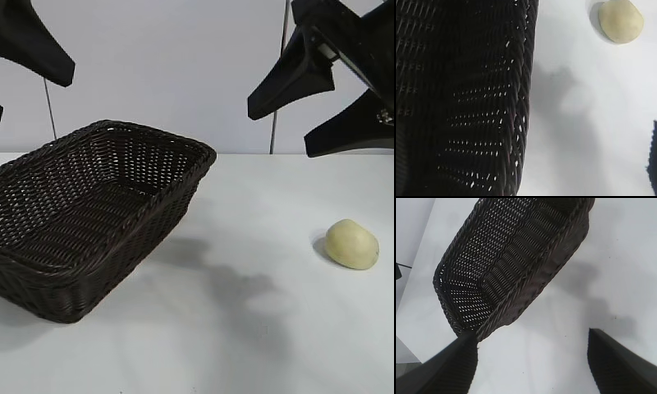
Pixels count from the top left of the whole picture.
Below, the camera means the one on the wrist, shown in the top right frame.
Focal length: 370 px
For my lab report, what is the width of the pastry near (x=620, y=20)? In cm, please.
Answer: My estimate is 8 cm.
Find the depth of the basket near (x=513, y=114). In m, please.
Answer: 0.30 m or so.
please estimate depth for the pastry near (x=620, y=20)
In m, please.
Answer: Estimated at 0.61 m.
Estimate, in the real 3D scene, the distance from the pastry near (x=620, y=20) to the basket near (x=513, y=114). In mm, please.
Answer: approx 366 mm
